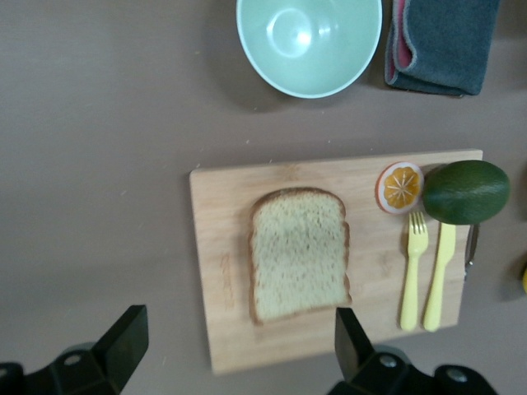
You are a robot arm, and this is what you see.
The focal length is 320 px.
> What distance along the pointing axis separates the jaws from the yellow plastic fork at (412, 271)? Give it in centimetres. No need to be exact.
That'd be 21 cm.
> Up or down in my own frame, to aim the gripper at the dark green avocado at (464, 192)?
In the gripper's frame, pointing straight at the dark green avocado at (464, 192) requires the gripper to move up.
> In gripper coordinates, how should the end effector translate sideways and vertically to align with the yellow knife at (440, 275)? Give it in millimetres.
To center the yellow knife at (440, 275) on the tool axis, the gripper moves 228 mm to the right and 61 mm down.
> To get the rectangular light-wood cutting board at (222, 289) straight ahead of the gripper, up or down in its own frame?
You'd move down.
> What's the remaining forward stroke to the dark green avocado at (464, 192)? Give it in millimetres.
Roughly 148 mm.
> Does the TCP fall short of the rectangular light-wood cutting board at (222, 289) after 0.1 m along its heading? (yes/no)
yes
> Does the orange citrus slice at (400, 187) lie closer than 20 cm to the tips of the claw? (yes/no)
no
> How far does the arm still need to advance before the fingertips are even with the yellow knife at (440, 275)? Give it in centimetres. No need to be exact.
22 cm from the fingertips.
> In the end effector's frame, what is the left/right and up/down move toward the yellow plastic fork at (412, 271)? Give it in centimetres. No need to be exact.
Go 19 cm to the right and 5 cm down.
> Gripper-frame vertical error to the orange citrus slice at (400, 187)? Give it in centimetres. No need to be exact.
The up/down move of the end effector in its own frame that lines it up with the orange citrus slice at (400, 187) is 5 cm up.
